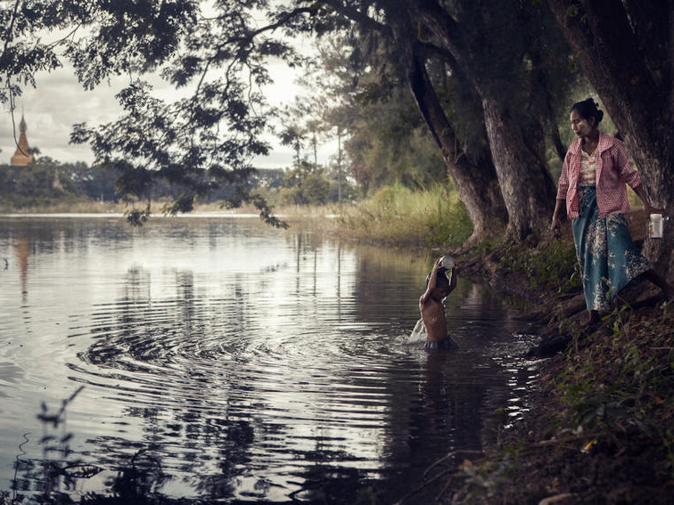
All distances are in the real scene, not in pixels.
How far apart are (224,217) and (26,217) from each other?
1558 centimetres

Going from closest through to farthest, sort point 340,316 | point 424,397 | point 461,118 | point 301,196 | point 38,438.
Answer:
point 38,438 → point 424,397 → point 340,316 → point 461,118 → point 301,196

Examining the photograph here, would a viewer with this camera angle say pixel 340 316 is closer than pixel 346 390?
No

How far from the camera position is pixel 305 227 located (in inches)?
1819

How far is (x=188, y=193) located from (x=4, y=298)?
9.24 metres

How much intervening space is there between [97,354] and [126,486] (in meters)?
4.29

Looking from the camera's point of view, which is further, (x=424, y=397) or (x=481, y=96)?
(x=481, y=96)

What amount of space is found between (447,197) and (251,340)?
19652 millimetres

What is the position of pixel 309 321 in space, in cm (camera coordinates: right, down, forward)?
(-34, 88, 1078)

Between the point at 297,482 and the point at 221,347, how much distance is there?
4.48 m

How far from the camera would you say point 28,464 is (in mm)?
4977

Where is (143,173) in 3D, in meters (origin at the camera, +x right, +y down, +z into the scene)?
(-4.94, -2.03, 21.73)

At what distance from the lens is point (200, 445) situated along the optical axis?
5.37 metres

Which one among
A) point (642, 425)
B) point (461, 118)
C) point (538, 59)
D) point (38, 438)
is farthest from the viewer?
point (461, 118)

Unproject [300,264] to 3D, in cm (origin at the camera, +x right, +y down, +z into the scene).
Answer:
(-91, 29, 2139)

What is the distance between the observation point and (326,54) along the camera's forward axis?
39842 mm

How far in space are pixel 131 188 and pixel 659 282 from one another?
52.5 ft

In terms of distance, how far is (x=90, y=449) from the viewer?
17.3ft

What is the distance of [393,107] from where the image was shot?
30.7 metres

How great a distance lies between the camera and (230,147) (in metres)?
22.1

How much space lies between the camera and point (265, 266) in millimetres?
20649

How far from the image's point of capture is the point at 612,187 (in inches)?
302
